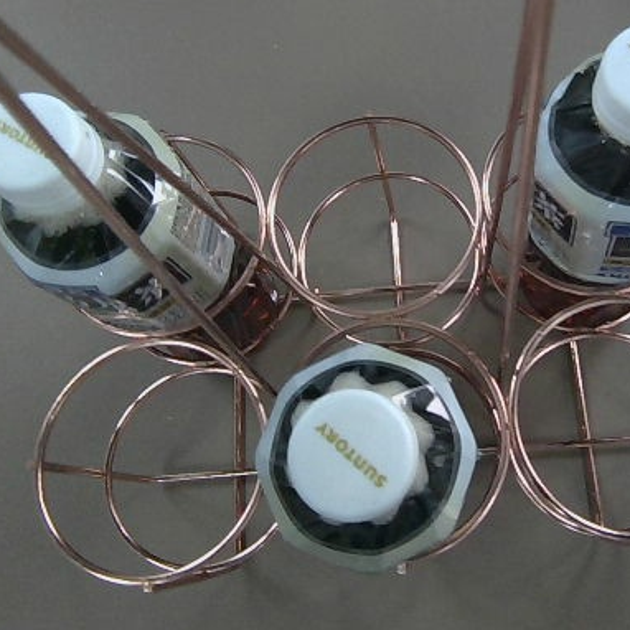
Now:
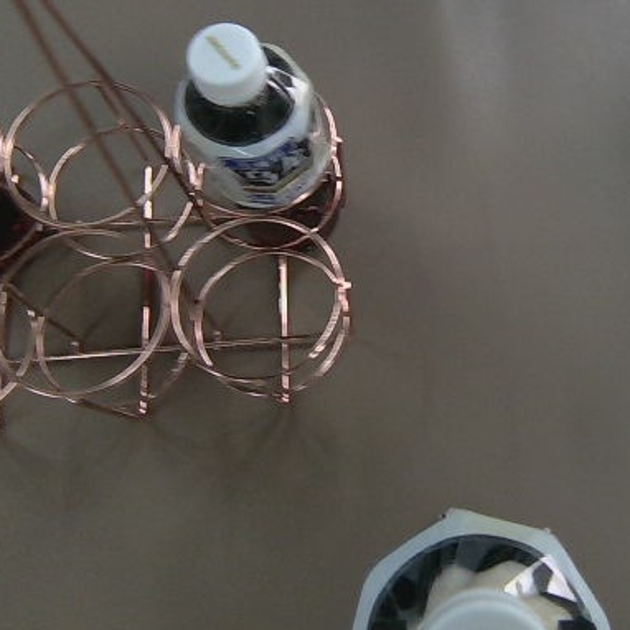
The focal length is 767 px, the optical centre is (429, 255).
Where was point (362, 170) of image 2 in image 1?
out of view
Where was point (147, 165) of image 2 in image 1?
[394, 220]
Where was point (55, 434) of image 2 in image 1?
[317, 567]
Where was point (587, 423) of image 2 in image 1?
out of view
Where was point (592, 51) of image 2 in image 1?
out of view
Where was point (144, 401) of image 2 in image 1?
hidden
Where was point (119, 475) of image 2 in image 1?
[402, 620]
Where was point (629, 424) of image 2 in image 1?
out of view
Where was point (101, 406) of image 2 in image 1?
hidden
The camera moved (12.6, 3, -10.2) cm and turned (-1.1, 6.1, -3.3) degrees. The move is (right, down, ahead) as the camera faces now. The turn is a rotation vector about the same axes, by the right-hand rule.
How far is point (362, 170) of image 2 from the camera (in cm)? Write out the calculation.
In image 1: out of view, so can't triangulate
Depth by eye ≈ 53.7 cm
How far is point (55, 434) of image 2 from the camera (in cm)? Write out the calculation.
In image 1: (317, 567)
Lens distortion: small
Corrected for the turn = (317, 567) rotated by (1.1, -6.1, 3.3) degrees = (215, 547)
Shift in x = 215 - 55 = 160 px
Pixels from centre = 215 - 429 = -214 px
Depth = (focal length * move right - pixels from centre * move ahead) / shift = (767 * 12.6 - (-214) * (-10.2)) / 160 = (9664.2 - 2182.8) / 160 = 7481.4 / 160 = 46.8 cm
